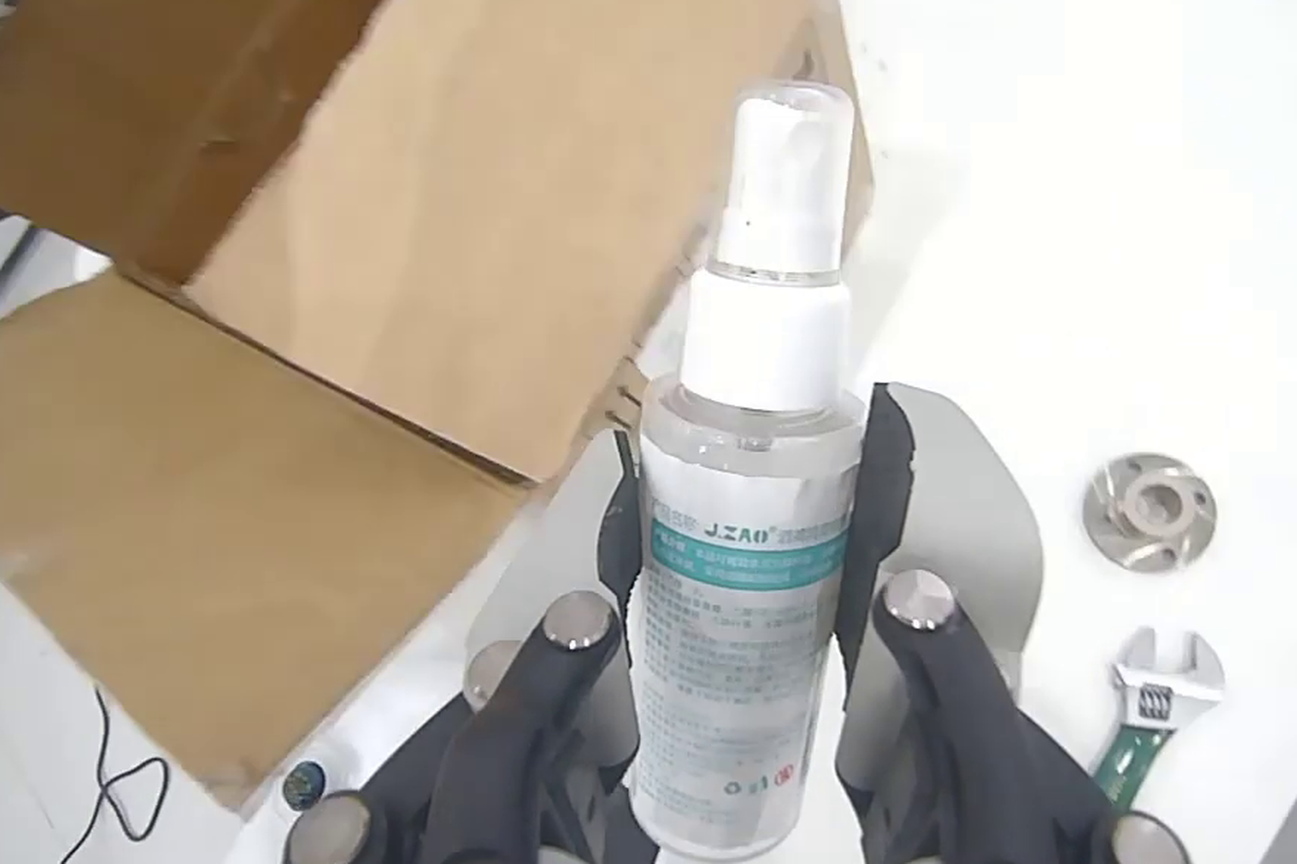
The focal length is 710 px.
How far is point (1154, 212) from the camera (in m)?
0.369
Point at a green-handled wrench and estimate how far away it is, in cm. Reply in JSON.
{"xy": [1157, 704], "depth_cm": 30.3}
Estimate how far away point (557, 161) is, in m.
0.244
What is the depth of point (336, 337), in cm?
23.2
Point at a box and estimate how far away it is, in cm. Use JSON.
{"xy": [392, 165], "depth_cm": 22.8}
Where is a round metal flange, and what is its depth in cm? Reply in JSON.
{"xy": [1151, 515], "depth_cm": 32.3}
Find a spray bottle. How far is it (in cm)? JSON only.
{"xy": [753, 434], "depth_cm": 10.7}
